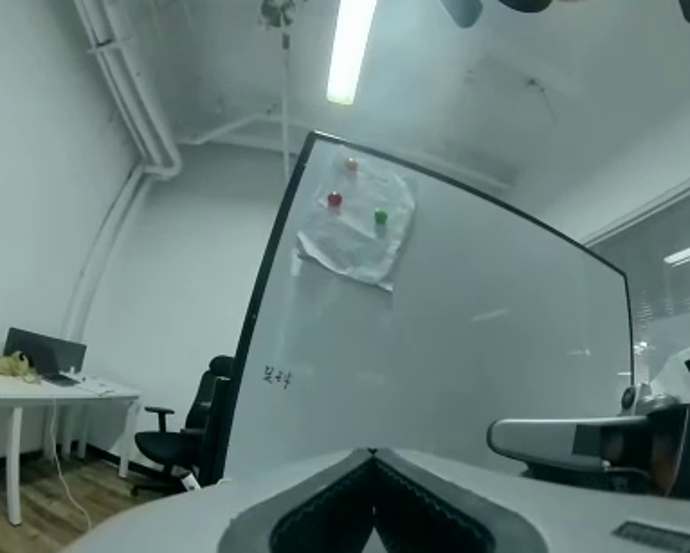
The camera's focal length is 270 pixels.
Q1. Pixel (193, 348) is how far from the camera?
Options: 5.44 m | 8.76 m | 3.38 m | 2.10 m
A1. 2.10 m

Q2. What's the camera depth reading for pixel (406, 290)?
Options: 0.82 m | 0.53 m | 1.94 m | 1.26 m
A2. 0.53 m

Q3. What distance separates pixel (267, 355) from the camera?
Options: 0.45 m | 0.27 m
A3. 0.45 m

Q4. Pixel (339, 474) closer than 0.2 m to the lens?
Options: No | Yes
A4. Yes

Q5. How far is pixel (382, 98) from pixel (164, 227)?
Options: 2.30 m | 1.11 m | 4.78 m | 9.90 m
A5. 2.30 m

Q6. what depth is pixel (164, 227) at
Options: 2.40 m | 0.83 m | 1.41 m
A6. 2.40 m

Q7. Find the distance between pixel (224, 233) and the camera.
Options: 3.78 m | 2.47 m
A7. 2.47 m

